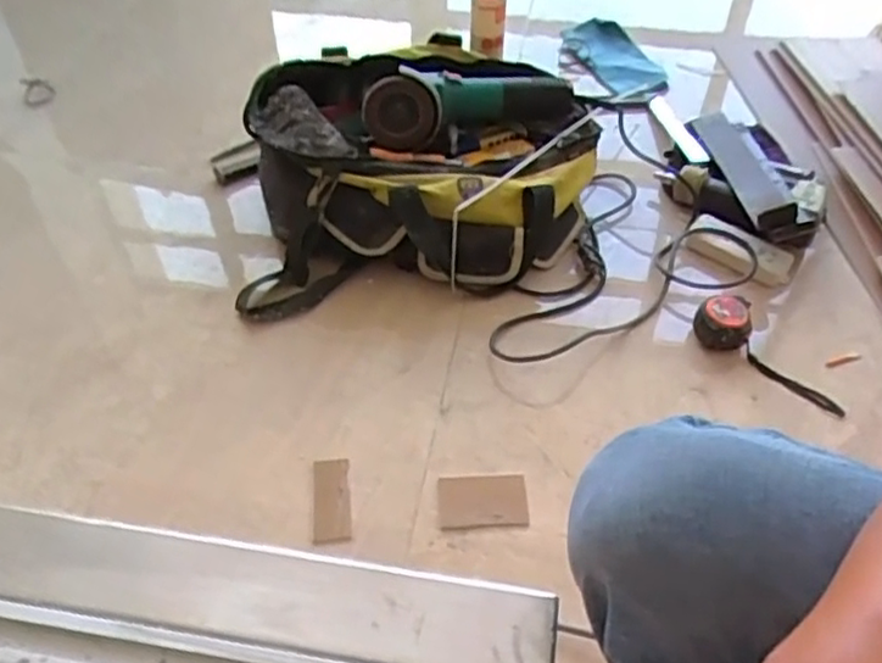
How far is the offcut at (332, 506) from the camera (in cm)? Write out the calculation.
Endpoints: (332, 459), (332, 543)
Actual size ≈ 8.6 cm
Apparent size = 543 - 459 = 84 px
Focal length ≈ 760 px
Depth = focal length × actual size / apparent size = 760 × 8.6 / 84 = 77.8 cm
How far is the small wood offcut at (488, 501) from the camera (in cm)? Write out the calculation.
Endpoints: (437, 503), (527, 499)
Actual size ≈ 9.2 cm
Apparent size = √((527 - 437)² + (503 - 499)²) = 90 px
Depth = focal length × actual size / apparent size = 760 × 9.2 / 90 = 77.7 cm
